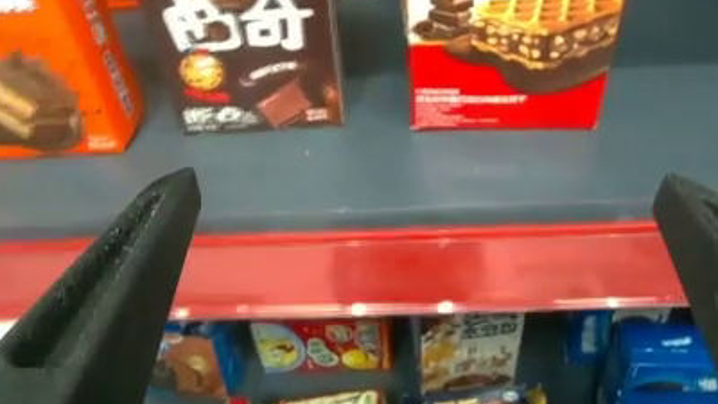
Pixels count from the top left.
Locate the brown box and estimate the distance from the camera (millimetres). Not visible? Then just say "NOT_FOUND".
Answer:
(x=248, y=11), 273 millimeters
